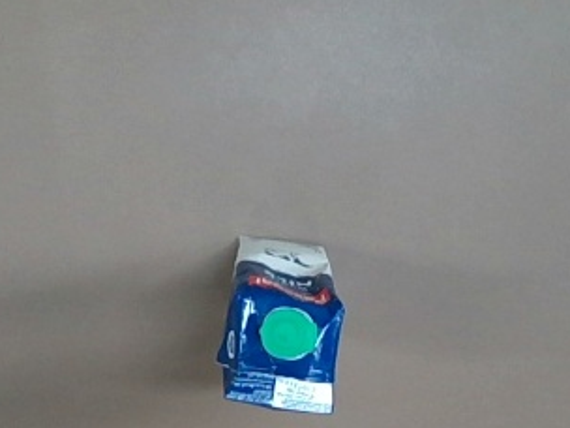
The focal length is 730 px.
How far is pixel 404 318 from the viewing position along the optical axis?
65.6 centimetres

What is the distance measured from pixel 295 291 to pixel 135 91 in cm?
25.0

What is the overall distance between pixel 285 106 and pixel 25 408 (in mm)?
358

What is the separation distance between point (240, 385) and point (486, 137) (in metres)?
0.334

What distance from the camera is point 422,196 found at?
25.50 inches

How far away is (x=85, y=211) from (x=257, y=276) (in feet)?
0.710

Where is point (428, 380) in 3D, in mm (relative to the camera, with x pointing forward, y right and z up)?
(664, 132, -153)

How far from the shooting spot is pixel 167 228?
0.634 meters

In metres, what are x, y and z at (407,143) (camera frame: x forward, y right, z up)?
(0.643, 0.106, 0.060)

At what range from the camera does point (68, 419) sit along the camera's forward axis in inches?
25.28

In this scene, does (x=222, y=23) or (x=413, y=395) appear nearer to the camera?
(x=222, y=23)

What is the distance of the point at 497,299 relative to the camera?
661mm

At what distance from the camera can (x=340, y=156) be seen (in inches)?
25.17

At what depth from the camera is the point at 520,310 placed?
2.178 ft

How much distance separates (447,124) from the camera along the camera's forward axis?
0.644m

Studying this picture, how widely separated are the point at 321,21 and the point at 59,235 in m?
0.289

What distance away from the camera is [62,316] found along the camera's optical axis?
633 millimetres

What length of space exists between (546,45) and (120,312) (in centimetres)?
43.5

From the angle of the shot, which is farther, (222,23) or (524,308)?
(524,308)

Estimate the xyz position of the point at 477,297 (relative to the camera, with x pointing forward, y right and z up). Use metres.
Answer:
(0.660, 0.173, -0.076)
